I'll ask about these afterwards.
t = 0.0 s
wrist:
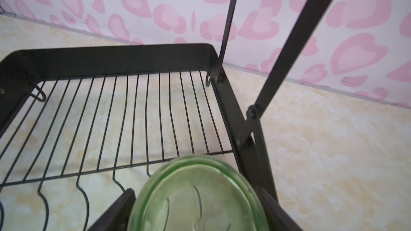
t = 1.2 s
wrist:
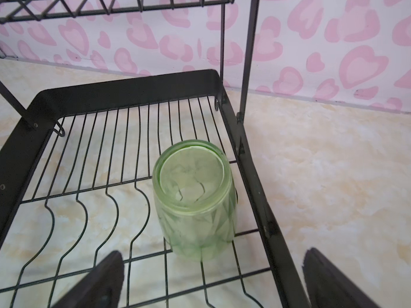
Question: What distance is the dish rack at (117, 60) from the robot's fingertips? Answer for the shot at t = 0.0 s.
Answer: approx. 22.2 cm

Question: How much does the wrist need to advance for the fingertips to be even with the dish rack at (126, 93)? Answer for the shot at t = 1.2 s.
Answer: approx. 27.1 cm

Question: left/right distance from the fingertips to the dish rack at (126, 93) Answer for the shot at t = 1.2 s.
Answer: left: 14.6 cm

